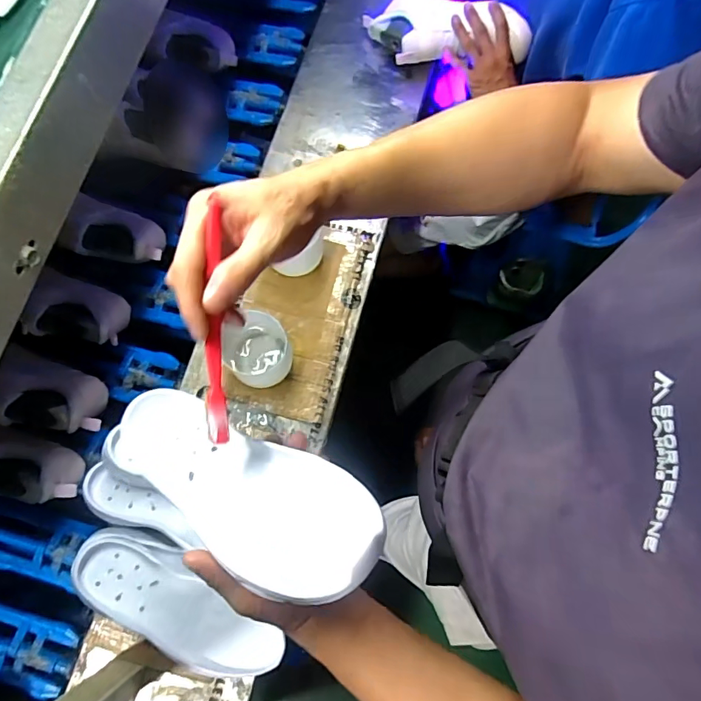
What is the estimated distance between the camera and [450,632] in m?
0.553

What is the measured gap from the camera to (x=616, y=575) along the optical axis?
0.211 meters

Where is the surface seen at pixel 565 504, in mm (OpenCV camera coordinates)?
(125, 90, 269)

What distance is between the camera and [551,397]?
0.311 m

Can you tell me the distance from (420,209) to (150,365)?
53.4 cm

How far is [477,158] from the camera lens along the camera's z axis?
359mm

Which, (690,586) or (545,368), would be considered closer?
(690,586)

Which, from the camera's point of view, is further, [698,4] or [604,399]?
[698,4]

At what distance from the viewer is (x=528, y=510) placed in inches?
11.53

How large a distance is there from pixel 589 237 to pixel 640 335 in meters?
0.857

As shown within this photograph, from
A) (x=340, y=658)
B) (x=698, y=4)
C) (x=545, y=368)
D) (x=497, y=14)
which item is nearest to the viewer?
(x=545, y=368)

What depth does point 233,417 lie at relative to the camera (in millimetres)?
666

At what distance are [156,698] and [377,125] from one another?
932mm

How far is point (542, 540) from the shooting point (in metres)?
0.270

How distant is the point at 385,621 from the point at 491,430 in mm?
182

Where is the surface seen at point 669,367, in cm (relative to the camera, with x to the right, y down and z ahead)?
(14.7, 0.8, 21.6)

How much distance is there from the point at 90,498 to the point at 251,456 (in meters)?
0.356

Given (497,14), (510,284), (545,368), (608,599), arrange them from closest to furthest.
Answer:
(608,599)
(545,368)
(497,14)
(510,284)

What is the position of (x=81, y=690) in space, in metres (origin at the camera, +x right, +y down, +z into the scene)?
(-0.297, 0.376, 0.484)

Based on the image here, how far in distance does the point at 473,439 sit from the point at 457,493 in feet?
0.144

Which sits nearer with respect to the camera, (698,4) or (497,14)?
(698,4)

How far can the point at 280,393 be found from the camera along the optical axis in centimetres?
68.2

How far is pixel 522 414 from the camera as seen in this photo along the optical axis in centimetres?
32.5
